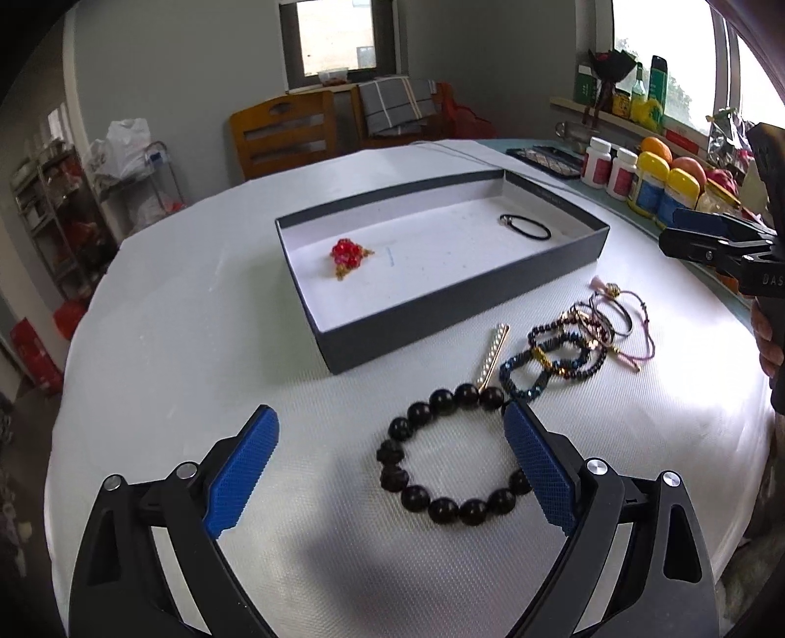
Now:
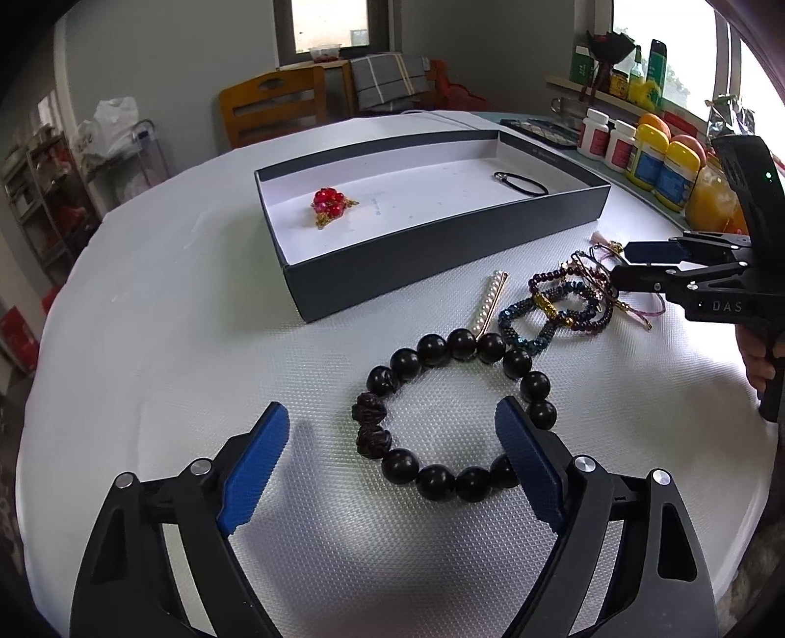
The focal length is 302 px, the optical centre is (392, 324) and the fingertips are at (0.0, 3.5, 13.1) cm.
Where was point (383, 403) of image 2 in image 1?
[402, 447]
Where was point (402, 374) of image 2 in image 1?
[416, 423]
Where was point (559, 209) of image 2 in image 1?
[558, 259]
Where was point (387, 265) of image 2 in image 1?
[402, 326]
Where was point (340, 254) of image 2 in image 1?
[364, 321]
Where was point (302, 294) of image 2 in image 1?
[331, 354]
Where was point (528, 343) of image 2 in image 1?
[524, 393]
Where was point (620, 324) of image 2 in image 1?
[610, 370]
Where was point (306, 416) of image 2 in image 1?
[337, 458]
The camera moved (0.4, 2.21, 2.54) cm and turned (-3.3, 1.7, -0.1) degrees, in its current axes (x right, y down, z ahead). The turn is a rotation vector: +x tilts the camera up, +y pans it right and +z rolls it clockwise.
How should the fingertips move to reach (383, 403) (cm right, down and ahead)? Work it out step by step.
Same point in image 1: (402, 447)
Lens distortion: too large to triangulate
Depth ~ 13.2 cm
Right of the camera = (x - centre x) * depth / focal length = (383 - 392) * 13.2 / 302 = -0.4 cm
Down from the camera = (y - centre y) * depth / focal length = (403 - 324) * 13.2 / 302 = 3.5 cm
From the fingertips = (right, down, depth) - fingertips = (-0.4, 3.5, 13.2) - (0.0, 3.5, 13.1) = (-0.4, 0.0, 0.1) cm
If I closed now, would that point be between the fingertips? yes
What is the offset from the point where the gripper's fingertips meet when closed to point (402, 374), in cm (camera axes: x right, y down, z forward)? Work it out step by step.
Same point in image 1: (416, 423)
Lens distortion: too large to triangulate
Depth ~ 13.2 cm
Right of the camera = (x - centre x) * depth / focal length = (402 - 392) * 13.2 / 302 = 0.4 cm
Down from the camera = (y - centre y) * depth / focal length = (374 - 324) * 13.2 / 302 = 2.2 cm
From the fingertips = (right, down, depth) - fingertips = (0.4, 2.2, 13.2) - (0.0, 3.5, 13.1) = (0.4, -1.3, 0.1) cm
If I closed now, would that point be between the fingertips? maybe
